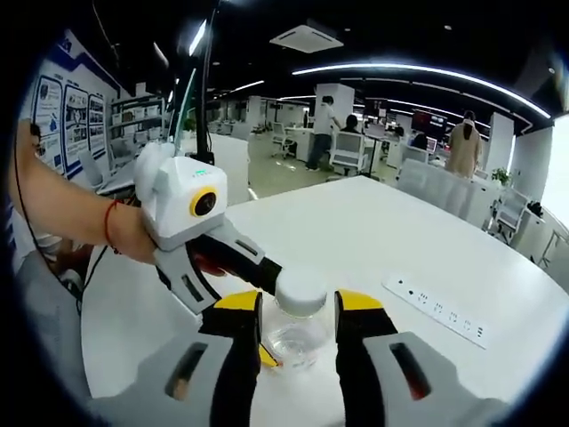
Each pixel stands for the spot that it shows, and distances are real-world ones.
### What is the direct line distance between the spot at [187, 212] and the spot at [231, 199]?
6.8ft

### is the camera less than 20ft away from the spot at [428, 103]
Yes

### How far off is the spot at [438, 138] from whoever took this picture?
7.3ft

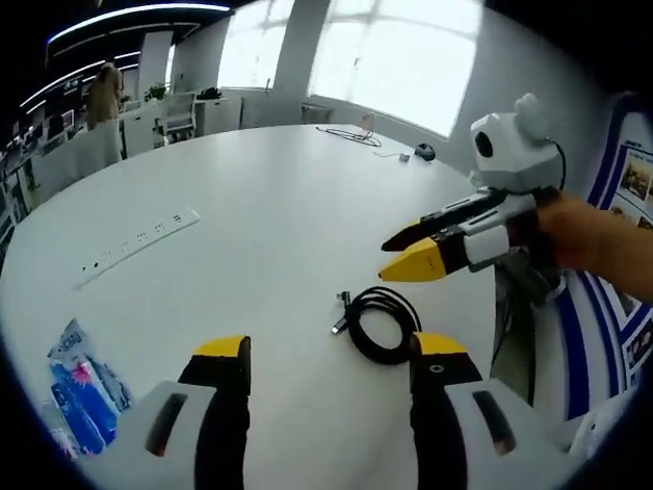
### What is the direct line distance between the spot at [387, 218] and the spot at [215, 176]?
1.5ft

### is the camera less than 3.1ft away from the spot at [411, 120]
No

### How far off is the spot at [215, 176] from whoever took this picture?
1.7ft

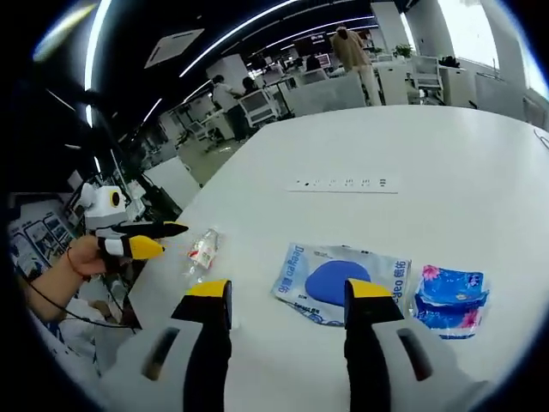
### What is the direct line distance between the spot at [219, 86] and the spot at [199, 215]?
11.4ft

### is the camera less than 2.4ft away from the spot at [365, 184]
Yes

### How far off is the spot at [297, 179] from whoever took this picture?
1.7ft

